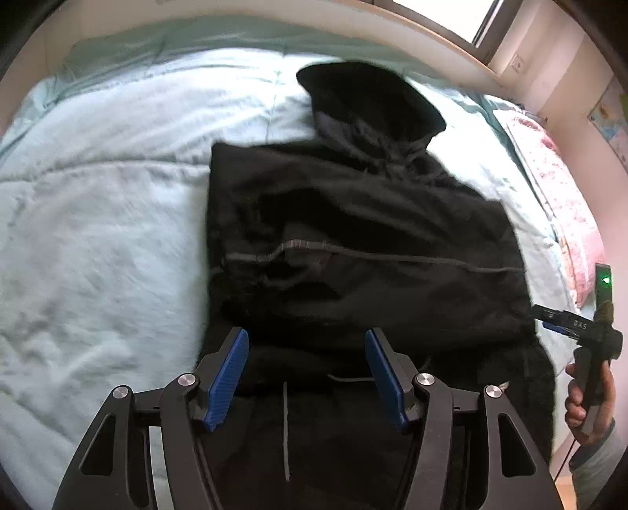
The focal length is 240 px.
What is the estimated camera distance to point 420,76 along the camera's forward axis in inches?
22.17

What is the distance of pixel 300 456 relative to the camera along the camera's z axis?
0.475 ft

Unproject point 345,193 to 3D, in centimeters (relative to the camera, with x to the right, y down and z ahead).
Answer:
(3.5, -7.0, 22.1)

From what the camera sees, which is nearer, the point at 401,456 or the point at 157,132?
the point at 401,456

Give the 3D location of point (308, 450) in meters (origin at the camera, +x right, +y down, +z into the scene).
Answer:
(0.000, 0.141, 0.148)

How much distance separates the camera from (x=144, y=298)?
0.178 m

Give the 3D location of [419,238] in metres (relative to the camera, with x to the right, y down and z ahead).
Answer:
(0.110, -0.029, 0.224)

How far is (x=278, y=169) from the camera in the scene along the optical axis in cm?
22.2

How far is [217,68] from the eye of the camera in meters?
0.362

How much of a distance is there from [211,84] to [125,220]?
316mm

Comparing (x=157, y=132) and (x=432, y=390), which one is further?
(x=157, y=132)

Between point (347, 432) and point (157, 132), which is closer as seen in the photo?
point (347, 432)

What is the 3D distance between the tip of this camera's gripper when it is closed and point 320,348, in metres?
0.062

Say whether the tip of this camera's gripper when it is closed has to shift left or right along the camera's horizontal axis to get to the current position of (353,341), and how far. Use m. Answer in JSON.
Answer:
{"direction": "right", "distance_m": 0.035}

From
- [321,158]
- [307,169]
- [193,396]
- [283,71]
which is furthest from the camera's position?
[283,71]

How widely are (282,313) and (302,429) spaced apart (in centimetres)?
9.4

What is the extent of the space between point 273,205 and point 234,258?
0.198 ft

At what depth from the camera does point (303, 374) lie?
7.02 inches

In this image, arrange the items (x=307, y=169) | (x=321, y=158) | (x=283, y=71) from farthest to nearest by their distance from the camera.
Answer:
(x=283, y=71)
(x=321, y=158)
(x=307, y=169)

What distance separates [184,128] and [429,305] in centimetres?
37.4

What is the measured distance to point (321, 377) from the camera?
180 mm

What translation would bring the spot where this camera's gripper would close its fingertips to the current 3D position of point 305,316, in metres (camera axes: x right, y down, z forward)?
(-0.002, 0.002, 0.050)

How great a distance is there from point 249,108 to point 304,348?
0.366 meters

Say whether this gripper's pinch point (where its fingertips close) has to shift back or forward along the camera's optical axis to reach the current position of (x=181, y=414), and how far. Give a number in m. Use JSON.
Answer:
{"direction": "back", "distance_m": 0.075}

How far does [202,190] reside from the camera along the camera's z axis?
238mm

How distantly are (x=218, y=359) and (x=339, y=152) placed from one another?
28.4 cm

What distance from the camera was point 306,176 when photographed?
0.225 m
